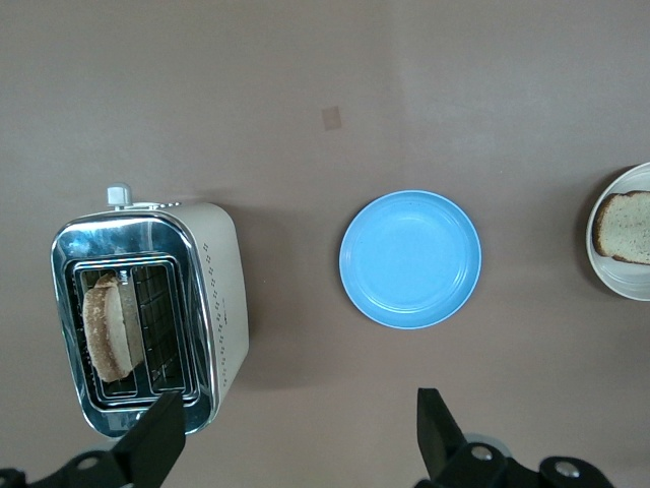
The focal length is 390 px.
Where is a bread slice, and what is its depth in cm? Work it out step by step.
Location: (622, 223)
Edges: (621, 194), (621, 260)
Size in the image = 260 - 194 = 66 px
True size ~ 9.4 cm
Depth = focal length * true size / size in the image = 390 * 9.4 / 66 = 55.5 cm
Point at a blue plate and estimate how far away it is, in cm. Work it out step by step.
Location: (409, 259)
Edges: (339, 259), (480, 259)
Size in the image = 480 - 339 = 141 px
True size ~ 20.0 cm
Depth = focal length * true size / size in the image = 390 * 20.0 / 141 = 55.3 cm
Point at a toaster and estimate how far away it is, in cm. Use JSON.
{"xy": [173, 253], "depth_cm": 39.0}
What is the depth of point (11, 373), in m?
0.608
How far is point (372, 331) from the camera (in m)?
0.594
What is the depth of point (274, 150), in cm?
55.2
